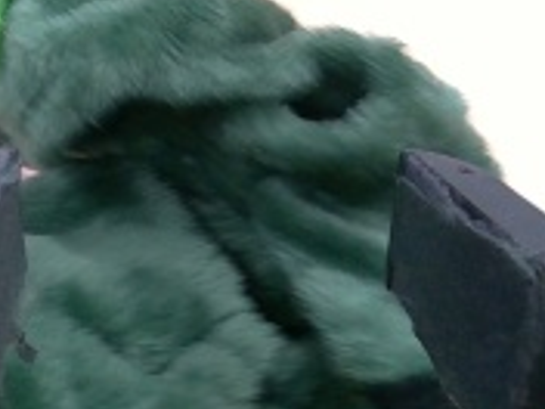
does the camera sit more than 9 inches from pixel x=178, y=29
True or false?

false

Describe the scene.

A soft, furry item with folds and creases fills most of the view against a pale background. Dark, blocky gripper fingers show at the left and right edges.

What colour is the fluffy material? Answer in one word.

Green

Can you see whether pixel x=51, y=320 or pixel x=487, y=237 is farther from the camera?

pixel x=51, y=320

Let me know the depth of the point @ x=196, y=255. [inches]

6.9 inches

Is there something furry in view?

Yes, a furry item fills much of the view.

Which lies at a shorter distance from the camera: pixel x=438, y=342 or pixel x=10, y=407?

pixel x=438, y=342

